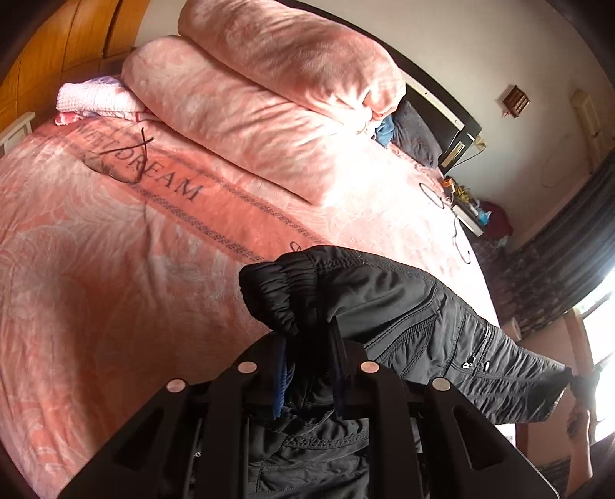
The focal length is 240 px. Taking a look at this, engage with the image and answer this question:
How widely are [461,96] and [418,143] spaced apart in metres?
0.660

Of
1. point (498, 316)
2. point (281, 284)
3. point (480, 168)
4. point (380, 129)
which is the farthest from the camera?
point (498, 316)

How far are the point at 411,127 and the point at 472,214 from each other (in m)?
0.861

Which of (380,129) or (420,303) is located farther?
(380,129)

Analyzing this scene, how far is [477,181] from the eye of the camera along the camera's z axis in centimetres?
162.0

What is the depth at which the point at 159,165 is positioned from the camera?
34.1 cm

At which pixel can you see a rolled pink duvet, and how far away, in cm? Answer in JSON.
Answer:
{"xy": [269, 96], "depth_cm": 36.7}

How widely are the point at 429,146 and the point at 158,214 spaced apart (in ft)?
5.133

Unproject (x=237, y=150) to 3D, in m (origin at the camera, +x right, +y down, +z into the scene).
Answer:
(-0.131, -0.209, 0.399)

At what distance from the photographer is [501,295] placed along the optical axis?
77.27 inches

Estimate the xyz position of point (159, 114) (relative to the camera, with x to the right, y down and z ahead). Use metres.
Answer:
(-0.320, -0.319, 0.364)

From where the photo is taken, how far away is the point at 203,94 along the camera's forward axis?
341 mm

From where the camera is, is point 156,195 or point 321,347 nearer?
point 321,347

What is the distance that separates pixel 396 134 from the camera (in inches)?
46.17

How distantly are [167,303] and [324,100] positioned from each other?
1.343 feet

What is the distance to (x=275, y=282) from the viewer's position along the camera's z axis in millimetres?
103

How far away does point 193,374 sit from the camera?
0.697 ft

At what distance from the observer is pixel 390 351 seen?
0.119 metres
